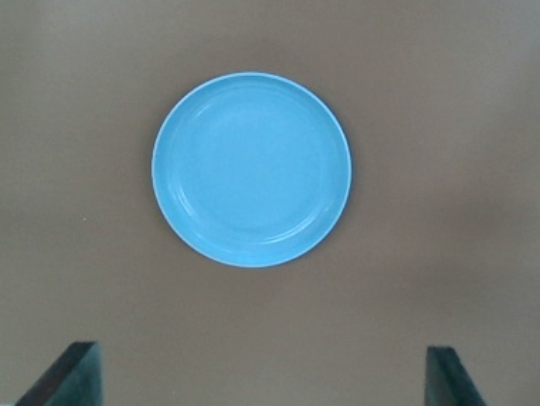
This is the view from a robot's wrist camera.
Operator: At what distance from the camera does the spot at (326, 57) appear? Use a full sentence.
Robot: The spot at (326, 57) sits 54.5 centimeters from the camera.
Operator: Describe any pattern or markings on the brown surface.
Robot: It is mostly plain, with soft lighter and darker patches and no printed pattern.
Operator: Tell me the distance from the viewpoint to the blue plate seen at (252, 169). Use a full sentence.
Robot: The depth of the blue plate seen at (252, 169) is 57.6 centimeters.
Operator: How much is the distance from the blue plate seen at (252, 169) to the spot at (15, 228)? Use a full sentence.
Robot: The real-world distance between the blue plate seen at (252, 169) and the spot at (15, 228) is approximately 26.4 centimeters.
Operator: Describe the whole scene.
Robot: A round blue plate lies empty on a plain brown surface, seen from above. Two dark gripper fingers show at the bottom left and bottom right edges of the photo.
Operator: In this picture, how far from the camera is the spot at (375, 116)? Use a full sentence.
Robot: The spot at (375, 116) is at a depth of 55.8 centimeters.
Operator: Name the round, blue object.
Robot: It is a plate.
